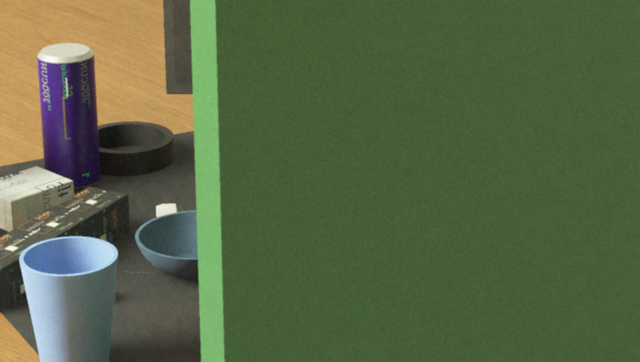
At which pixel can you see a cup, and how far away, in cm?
(72,298), 127.3 cm

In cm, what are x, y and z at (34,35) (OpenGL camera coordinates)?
(-35.2, 17.9, -214.0)

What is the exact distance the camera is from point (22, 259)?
129.1 cm

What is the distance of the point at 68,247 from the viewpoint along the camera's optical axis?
1329mm

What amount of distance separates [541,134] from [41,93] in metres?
0.738

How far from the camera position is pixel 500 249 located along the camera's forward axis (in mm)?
1014

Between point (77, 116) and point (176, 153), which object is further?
point (176, 153)

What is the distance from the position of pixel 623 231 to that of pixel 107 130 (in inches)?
30.97

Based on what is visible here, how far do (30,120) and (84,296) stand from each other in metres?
0.609

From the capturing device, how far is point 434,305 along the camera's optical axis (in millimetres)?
989

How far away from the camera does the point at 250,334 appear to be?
0.898 metres

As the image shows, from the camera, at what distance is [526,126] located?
0.999 m

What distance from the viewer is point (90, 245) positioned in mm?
1327

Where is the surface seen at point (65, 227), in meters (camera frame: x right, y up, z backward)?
(-0.218, -0.040, -1.484)

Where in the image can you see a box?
(30, 195)

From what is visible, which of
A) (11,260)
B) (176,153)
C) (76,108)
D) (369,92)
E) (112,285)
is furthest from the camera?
(176,153)

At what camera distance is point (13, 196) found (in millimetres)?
1561

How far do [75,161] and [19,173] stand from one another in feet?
0.191

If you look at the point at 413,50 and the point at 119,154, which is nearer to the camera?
the point at 413,50
